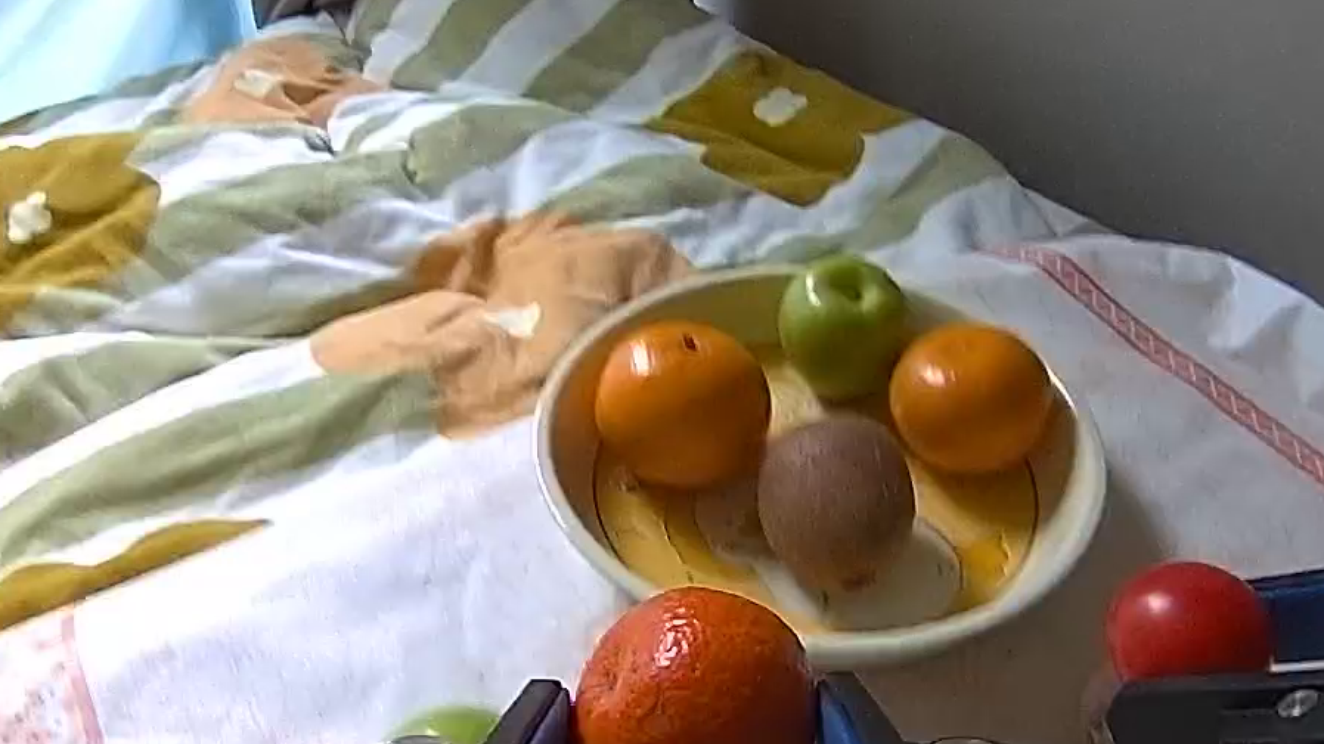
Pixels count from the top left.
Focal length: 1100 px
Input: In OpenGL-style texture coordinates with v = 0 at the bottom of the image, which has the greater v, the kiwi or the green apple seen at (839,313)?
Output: the green apple
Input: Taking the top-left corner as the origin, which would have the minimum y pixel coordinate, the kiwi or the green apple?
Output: the green apple
